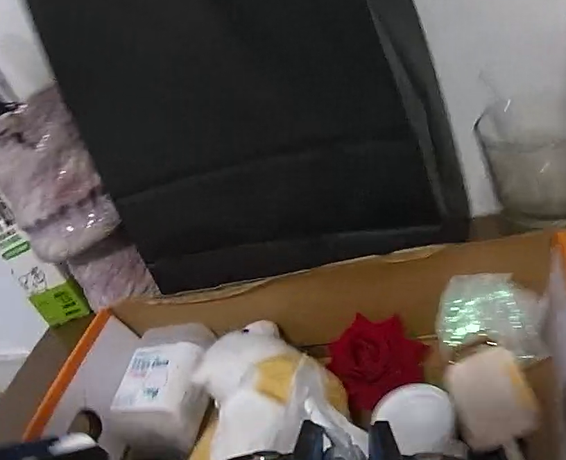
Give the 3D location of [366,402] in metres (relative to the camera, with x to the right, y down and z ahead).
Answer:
(0.045, 0.095, 0.270)

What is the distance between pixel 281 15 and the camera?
27.7 cm

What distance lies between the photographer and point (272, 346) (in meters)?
0.297

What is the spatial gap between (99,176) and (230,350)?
7.42 inches

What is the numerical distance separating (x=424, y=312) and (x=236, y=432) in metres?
0.137

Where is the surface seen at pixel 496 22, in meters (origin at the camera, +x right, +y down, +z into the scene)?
(0.149, -0.158, 0.334)

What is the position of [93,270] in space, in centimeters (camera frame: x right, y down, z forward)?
(-18.3, 3.4, 47.2)

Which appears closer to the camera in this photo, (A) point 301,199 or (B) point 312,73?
(B) point 312,73

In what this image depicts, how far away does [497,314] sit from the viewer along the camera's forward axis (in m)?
0.240

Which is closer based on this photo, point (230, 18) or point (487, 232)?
point (230, 18)

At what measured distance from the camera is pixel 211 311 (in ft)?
1.164

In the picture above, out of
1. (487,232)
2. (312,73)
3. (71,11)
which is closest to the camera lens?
(312,73)

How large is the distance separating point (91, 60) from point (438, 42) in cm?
25.2

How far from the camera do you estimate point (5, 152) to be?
39.7cm

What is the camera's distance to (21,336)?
2.822 ft

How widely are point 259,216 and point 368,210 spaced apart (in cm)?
8.2

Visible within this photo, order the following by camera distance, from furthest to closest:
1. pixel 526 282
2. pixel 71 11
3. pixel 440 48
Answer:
pixel 440 48
pixel 71 11
pixel 526 282

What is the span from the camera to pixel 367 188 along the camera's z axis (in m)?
0.320

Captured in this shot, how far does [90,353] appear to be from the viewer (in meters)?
0.354

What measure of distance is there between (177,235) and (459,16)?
27.2 centimetres

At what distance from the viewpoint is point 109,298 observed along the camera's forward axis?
0.484 m

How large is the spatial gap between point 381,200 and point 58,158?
0.273 metres
